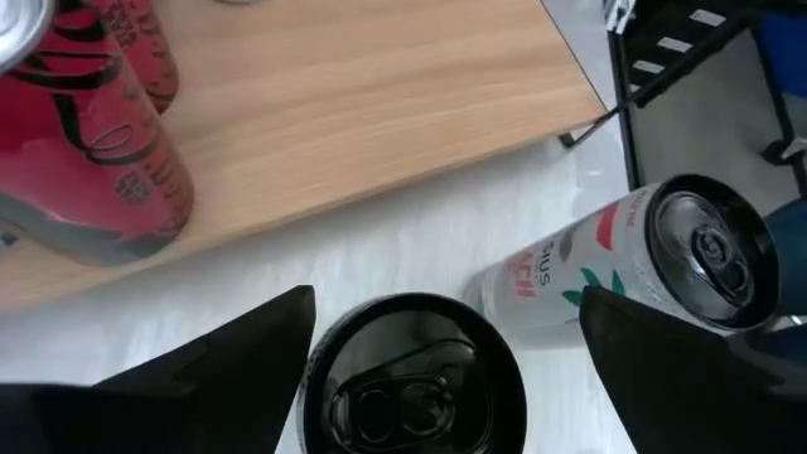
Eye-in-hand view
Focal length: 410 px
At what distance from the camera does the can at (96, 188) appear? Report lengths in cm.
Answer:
Around 12.2 cm.
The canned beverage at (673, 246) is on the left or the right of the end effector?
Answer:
For the canned beverage at (673, 246), it's right.
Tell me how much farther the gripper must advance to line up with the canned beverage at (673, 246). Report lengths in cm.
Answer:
Around 2.6 cm to go.
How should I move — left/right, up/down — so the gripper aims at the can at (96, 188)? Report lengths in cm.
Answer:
Move the gripper 10.4 cm to the left and 2.6 cm up.
